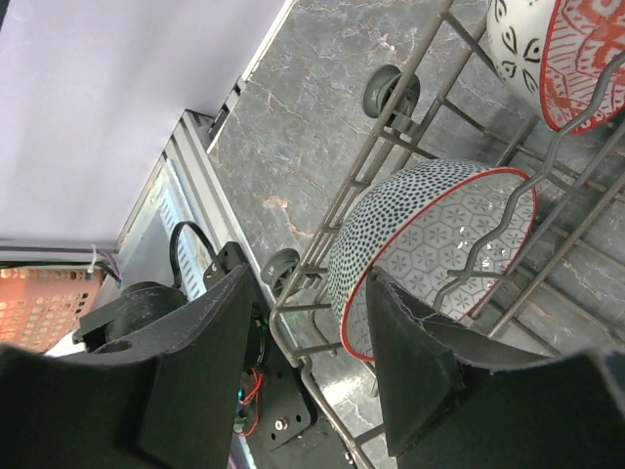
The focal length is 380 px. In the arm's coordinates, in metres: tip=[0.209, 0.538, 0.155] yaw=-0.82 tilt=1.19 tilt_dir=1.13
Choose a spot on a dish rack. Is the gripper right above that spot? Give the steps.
Dish rack: pixel (309, 274)
Going straight down, the gripper lands at: (337, 280)
Error right in the image ≈ -0.049 m
Error up in the image ≈ 0.005 m
Image right, in the arm's axes = (cos(yaw), sin(yaw)) = (cos(-0.82), sin(-0.82)) = (0.682, -0.731)
Image up, in the arm's axes = (-sin(yaw), cos(yaw)) = (0.731, 0.682)
Move = error right * image right + error up * image up = -0.049 * (0.682, -0.731) + 0.005 * (0.731, 0.682) = (-0.030, 0.039) m
Goal = tip + move = (0.209, 0.538) + (-0.030, 0.039) = (0.179, 0.577) m
Distance to move = sqrt((-0.030)^2 + 0.039^2) = 0.049 m
Lined up (within 0.02 m)? 0.049 >= 0.02, so no
